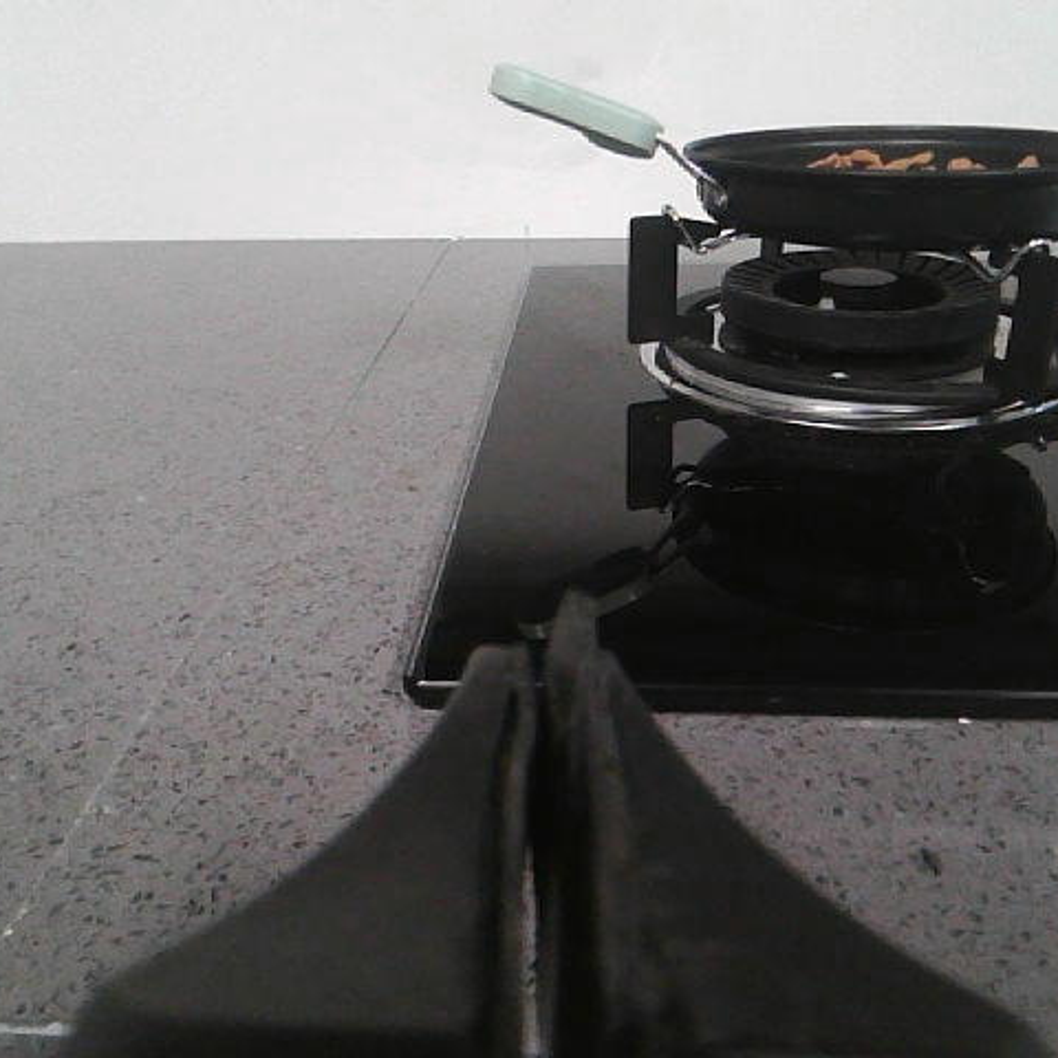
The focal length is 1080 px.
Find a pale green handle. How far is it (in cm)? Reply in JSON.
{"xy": [576, 106], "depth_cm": 38.2}
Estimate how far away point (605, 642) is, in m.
0.273
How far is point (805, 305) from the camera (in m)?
0.411
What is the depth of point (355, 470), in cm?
37.9
